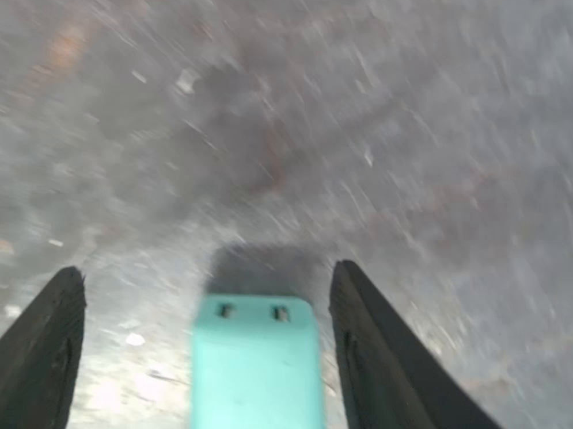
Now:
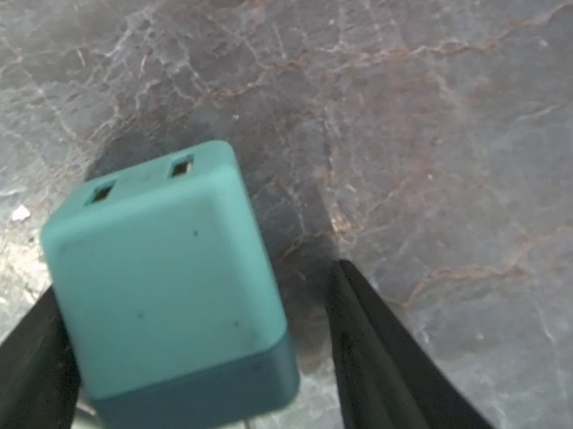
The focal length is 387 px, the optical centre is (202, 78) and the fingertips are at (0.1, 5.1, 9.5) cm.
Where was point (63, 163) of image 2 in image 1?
[162, 304]
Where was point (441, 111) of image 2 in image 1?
[411, 257]
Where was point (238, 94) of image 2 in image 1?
[270, 251]
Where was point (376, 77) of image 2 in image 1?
[361, 235]
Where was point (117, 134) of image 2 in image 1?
[195, 282]
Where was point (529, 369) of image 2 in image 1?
out of view
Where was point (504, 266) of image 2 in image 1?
[490, 378]
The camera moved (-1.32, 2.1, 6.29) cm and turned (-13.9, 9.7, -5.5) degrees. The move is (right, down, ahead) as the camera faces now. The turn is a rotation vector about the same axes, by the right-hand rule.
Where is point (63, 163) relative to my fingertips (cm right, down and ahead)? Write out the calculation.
In image 1: (162, 304)
Lens distortion: small, but non-square pixels can throw off triangulation
Depth by eye ~ 9.6 cm
Right of the camera = (x - centre x) * depth / focal length = (63 - 202) * 9.6 / 387 = -3.4 cm
Down from the camera = (y - centre y) * depth / focal length = (163 - 78) * 9.6 / 387 = 2.1 cm
Offset = (right, down, depth) - fingertips = (-3.4, 2.1, 9.6) - (0.1, 5.1, 9.5) = (-3.5, -3.0, 0.1) cm
Would closing now pinch that exact spot? no
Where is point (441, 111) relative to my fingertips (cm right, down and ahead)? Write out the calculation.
In image 1: (411, 257)
Lens distortion: small
With the camera's turn undone = (411, 257) rotated by (13.9, -9.7, 5.5) degrees = (309, 158)
Disparity in x = 309 - 441 = -132 px
Pixels from centre = 309 - 202 = 107 px
Depth = (focal length * move right - pixels from centre * move ahead) / disparity = (387 * (-1.32) - 107 * 6.29) / (-132) = (-510.84 - 673.03) / (-132) = -1183.87 / (-132) = 9.0 cm
Right of the camera = (x - centre x) * depth / focal length = (441 - 202) * 9.0 / 387 = 5.6 cm
Down from the camera = (y - centre y) * depth / focal length = (111 - 78) * 9.0 / 387 = 0.8 cm
Offset = (right, down, depth) - fingertips = (5.6, 0.8, 9.0) - (0.1, 5.1, 9.5) = (5.5, -4.3, -0.5) cm
Would closing now pinch that exact spot? no
